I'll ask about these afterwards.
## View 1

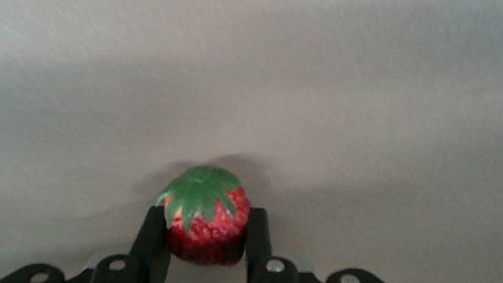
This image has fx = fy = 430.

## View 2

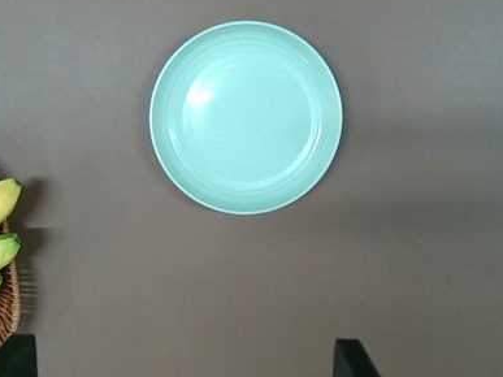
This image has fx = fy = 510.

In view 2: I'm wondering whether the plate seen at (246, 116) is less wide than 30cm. yes
